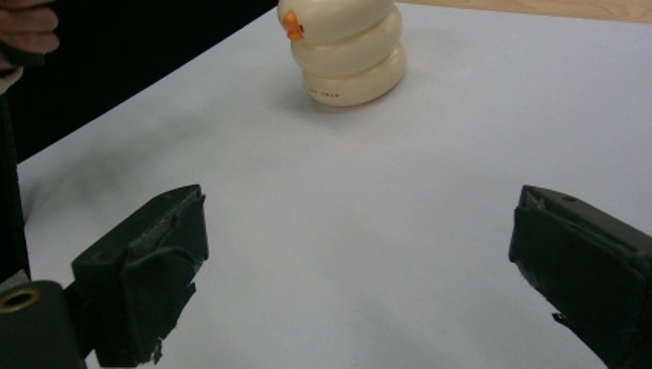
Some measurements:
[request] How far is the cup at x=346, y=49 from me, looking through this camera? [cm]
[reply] 26.8 centimetres
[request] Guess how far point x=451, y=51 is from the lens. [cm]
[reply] 33.2 centimetres
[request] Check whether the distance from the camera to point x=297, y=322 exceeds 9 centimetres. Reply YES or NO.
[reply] YES
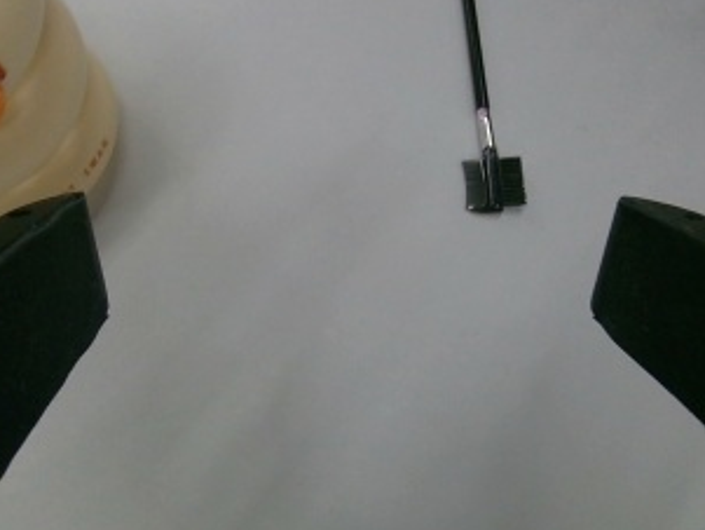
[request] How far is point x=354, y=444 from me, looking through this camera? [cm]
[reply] 19.4 centimetres
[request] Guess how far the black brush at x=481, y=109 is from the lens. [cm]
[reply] 24.1 centimetres
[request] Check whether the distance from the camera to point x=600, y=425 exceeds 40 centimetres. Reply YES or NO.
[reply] NO
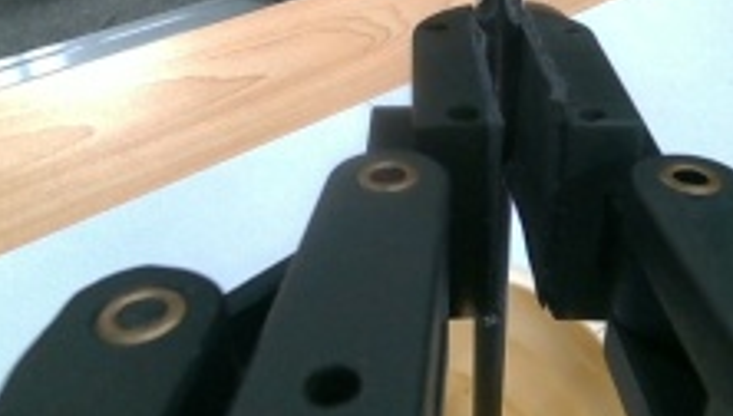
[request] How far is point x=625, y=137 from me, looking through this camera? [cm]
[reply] 8.3 centimetres
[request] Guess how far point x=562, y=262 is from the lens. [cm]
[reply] 9.2 centimetres
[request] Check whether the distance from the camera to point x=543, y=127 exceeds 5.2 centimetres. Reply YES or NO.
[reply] YES
